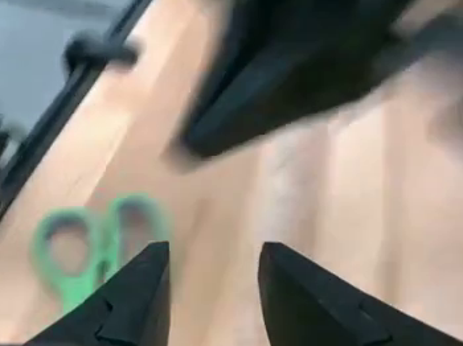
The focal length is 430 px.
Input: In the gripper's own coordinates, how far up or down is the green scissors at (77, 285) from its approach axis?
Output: Down: 75 mm.
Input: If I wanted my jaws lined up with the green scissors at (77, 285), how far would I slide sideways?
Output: Left: 61 mm.
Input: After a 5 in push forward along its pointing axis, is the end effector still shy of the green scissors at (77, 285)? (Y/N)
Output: N.
